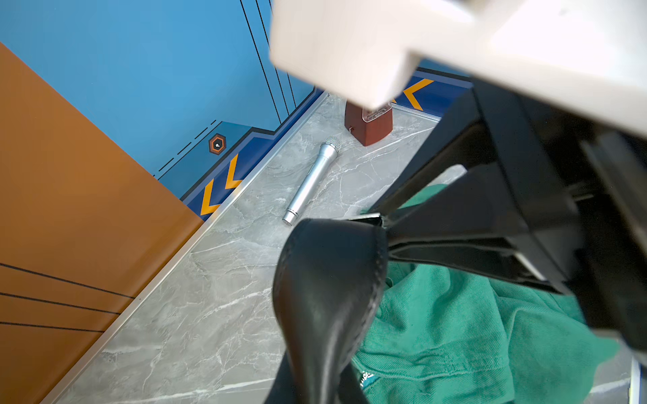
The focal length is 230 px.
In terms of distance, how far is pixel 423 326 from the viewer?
11.56 inches

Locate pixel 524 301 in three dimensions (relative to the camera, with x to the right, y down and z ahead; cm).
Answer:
(26.8, 12.5, 29.1)

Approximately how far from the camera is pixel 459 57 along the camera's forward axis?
39mm

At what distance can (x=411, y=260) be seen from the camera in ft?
0.39

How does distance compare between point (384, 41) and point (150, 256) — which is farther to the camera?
point (150, 256)

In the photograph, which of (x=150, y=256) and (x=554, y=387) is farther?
(x=150, y=256)

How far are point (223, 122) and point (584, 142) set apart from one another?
541mm

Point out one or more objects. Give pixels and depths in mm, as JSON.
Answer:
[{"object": "strap", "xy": [326, 287], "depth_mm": 68}]

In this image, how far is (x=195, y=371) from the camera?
38.7 centimetres

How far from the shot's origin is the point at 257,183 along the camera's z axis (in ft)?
1.90

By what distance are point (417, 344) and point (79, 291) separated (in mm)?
554

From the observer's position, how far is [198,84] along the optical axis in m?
0.43

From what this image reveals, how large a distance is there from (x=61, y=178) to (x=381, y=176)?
1.833ft

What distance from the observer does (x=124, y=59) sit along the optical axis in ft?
1.08

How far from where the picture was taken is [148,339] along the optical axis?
0.42 meters

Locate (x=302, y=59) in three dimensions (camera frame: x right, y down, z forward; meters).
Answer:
(-0.003, -0.027, 0.046)

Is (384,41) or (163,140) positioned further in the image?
(163,140)
